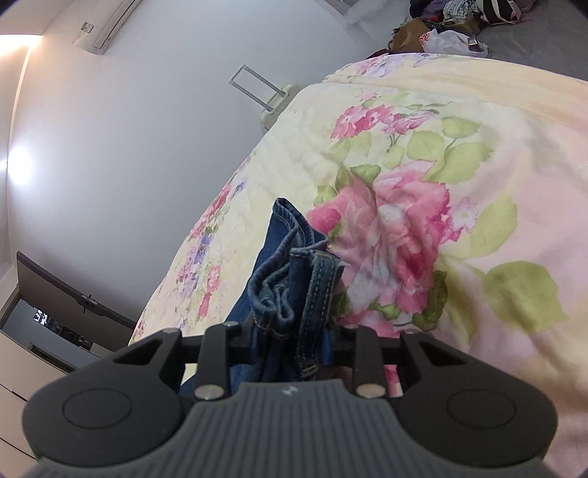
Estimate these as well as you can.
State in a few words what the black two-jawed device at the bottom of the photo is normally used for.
gripping and picking up objects
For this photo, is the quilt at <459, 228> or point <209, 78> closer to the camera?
the quilt at <459, 228>
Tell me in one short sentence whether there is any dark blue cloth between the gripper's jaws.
Yes, there is dark blue cloth between the jaws.
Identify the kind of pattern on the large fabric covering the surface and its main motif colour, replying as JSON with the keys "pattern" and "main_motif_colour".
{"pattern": "floral", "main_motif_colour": "pink"}
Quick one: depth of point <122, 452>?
3.2 centimeters
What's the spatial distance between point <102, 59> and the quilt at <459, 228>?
241.3 centimeters
